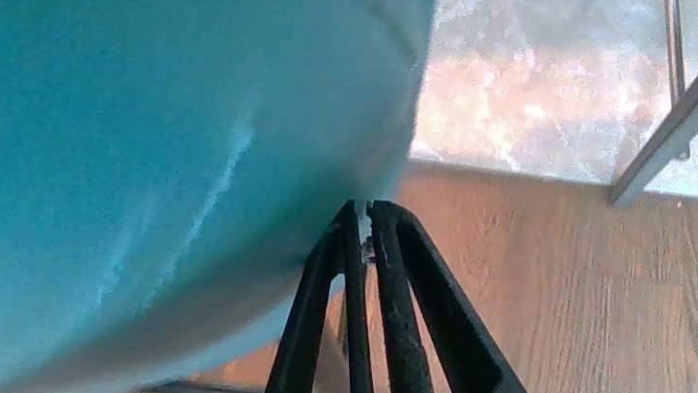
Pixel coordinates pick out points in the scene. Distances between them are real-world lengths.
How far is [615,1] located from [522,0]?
0.139 metres

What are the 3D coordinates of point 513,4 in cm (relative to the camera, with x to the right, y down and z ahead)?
(24.8, -29.1, 96.8)

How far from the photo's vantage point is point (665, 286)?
810mm

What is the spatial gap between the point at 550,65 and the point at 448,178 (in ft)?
0.777

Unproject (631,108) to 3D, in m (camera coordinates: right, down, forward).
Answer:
(0.398, -0.123, 0.904)

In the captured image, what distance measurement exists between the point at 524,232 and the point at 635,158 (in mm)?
163

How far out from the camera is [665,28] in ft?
3.133

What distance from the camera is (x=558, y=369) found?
77.0 cm

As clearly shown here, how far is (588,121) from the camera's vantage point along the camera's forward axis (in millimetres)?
895

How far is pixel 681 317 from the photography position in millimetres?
795

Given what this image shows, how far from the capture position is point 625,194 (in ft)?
2.722

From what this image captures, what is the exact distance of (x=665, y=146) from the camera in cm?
72.7

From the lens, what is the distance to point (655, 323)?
79.2 centimetres

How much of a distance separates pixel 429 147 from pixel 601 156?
23.6cm

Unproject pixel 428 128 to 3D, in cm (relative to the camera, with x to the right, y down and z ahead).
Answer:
(11.0, -9.5, 88.8)

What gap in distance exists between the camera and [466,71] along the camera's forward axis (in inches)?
36.34
